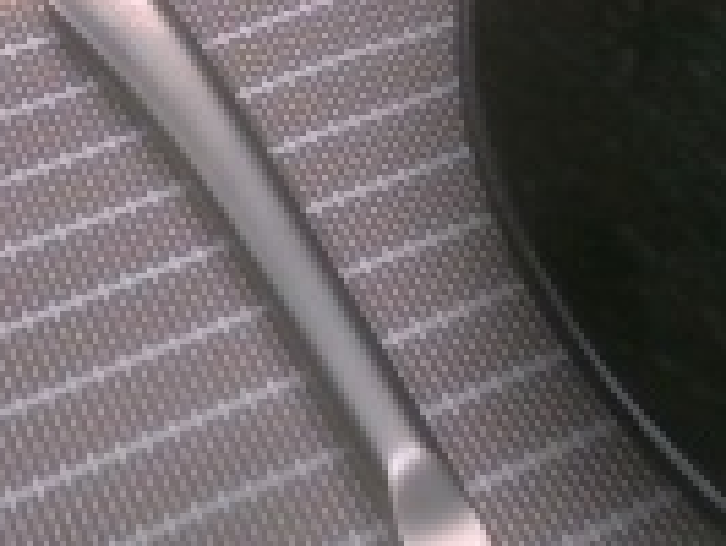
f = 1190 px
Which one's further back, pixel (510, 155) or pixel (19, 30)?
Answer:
pixel (19, 30)
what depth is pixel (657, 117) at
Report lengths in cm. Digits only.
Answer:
18.3
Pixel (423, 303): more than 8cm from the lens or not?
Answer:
Yes
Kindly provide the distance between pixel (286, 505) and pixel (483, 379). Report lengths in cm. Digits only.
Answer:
3.4
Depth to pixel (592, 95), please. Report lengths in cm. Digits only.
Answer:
18.0
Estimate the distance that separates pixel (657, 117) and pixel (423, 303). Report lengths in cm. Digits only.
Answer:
4.4
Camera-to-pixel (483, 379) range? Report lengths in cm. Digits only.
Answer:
17.1
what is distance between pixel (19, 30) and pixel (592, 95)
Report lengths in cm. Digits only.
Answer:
9.5
